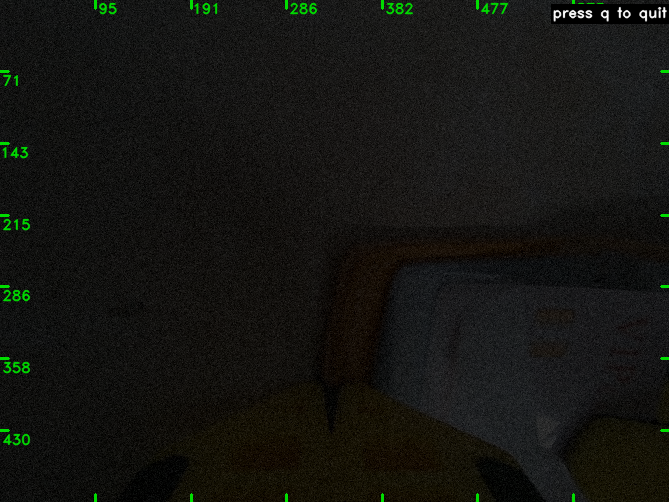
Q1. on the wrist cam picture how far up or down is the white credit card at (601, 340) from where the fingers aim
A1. 0.009 m up

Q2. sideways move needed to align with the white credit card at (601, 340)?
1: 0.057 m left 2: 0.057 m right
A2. 2: 0.057 m right

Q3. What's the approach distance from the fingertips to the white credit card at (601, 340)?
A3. 0.010 m

